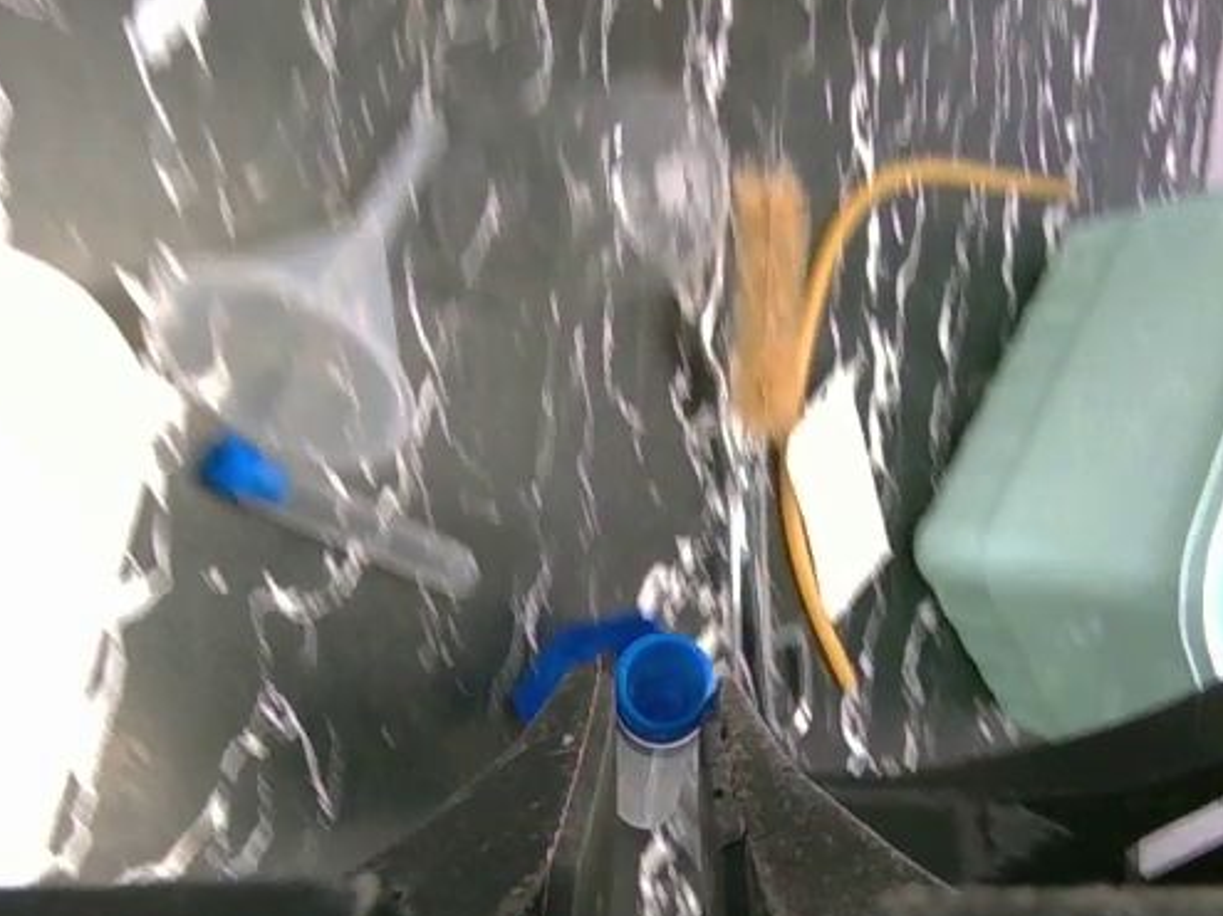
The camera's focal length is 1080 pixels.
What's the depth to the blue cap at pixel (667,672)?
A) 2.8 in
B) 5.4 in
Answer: B
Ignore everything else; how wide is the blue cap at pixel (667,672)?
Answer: 0.5 in
